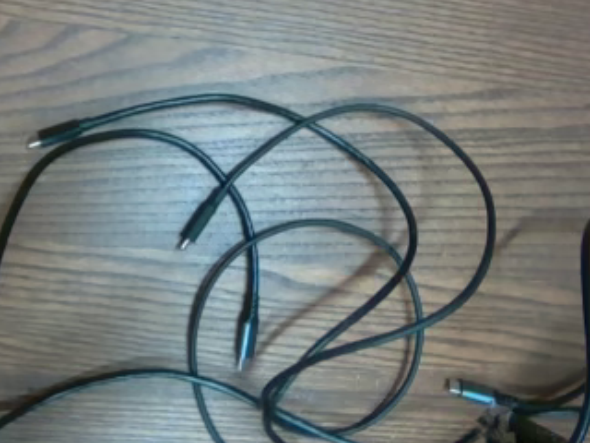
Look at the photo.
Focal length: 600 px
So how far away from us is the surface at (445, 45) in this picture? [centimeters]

38.9

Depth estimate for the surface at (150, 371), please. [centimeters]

32.8

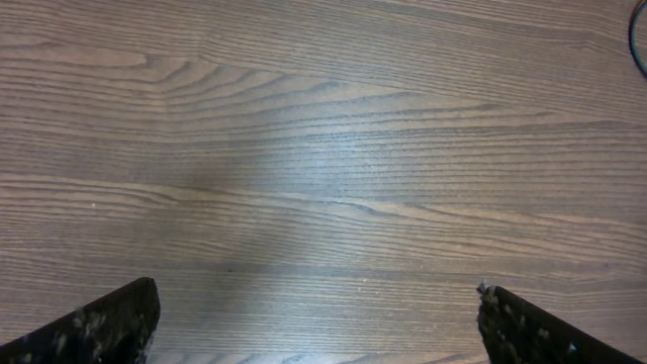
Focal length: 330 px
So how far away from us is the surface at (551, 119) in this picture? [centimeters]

38.3

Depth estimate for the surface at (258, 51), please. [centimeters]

33.1

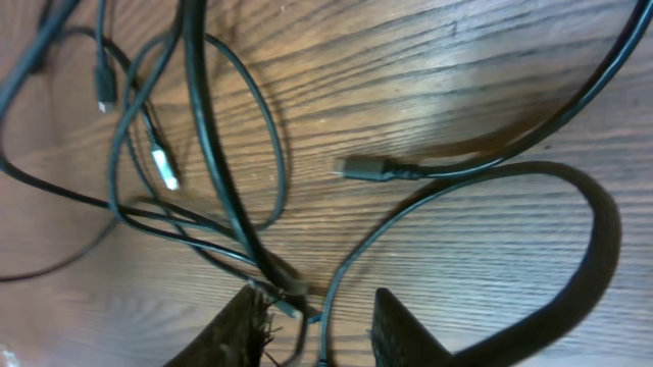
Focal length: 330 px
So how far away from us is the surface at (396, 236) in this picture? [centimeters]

16.7

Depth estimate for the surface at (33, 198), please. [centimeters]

36.8

